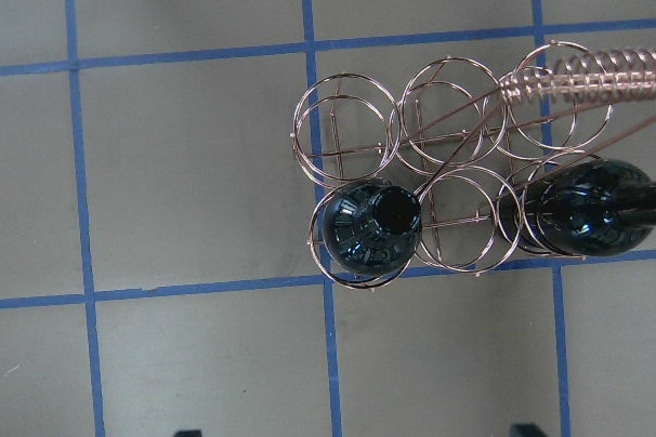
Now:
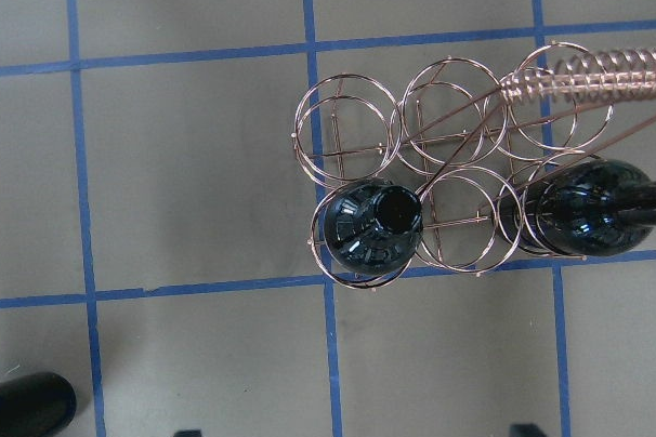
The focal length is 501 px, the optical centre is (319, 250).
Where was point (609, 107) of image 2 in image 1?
[609, 107]
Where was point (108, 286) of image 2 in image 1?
[107, 286]
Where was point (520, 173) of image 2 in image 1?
[519, 173]
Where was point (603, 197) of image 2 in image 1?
[603, 197]
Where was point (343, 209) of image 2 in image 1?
[342, 209]
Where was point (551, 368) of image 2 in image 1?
[551, 368]
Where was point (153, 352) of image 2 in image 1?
[152, 352]
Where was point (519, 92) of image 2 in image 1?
[517, 92]
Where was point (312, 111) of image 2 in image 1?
[311, 111]
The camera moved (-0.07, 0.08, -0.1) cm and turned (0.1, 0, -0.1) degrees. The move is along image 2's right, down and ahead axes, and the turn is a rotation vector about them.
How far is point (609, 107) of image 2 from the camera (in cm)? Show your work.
Match in image 1: (609, 107)
Lens distortion: small
With the camera's turn undone = (609, 107) rotated by (-0.1, 0, 0.1) degrees = (609, 108)
Disparity in y = 108 - 107 = 1 px, too small to triangulate
Depth by eye ≈ 51.1 cm
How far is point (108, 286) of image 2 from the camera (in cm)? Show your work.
Match in image 1: (107, 286)
Lens distortion: small
With the camera's turn undone = (107, 286) rotated by (-0.1, 0, 0.1) degrees = (107, 287)
Disparity in x = 107 - 108 = -1 px, too small to triangulate
Depth by eye ≈ 51.6 cm
